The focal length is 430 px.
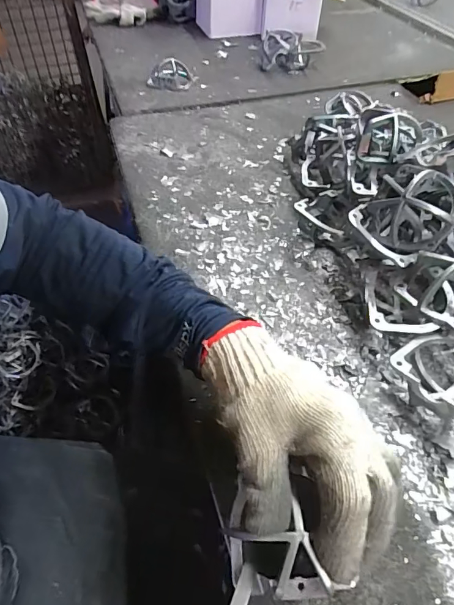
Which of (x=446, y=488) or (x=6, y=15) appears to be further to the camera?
(x=6, y=15)

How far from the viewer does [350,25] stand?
3.715 ft

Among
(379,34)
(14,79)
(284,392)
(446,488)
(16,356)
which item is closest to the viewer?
(284,392)

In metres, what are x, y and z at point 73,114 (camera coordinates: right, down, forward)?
(-0.587, -0.721, 1.578)

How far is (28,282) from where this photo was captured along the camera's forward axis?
358 mm

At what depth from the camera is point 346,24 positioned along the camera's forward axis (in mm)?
1140

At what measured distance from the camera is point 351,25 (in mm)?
1132

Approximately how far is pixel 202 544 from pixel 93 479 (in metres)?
0.15

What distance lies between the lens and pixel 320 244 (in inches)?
20.76

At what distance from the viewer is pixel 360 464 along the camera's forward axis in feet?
0.88

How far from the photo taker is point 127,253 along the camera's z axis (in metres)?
0.35

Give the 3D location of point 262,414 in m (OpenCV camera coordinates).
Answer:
(0.023, 0.074, 0.290)

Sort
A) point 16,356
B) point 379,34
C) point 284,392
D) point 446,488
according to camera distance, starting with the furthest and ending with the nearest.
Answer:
1. point 379,34
2. point 16,356
3. point 446,488
4. point 284,392

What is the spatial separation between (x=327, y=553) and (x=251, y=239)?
355 millimetres

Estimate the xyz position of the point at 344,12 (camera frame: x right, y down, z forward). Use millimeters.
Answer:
(332, -820, 1170)

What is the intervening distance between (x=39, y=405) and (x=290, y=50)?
94.5cm

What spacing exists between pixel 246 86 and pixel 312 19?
0.34 meters

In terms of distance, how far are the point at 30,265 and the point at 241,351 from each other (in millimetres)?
187

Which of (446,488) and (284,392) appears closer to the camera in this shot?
(284,392)

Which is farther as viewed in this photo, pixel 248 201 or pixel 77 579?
pixel 248 201

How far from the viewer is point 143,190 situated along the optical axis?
593mm

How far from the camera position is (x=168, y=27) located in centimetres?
104.2

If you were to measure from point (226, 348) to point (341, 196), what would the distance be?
0.32m
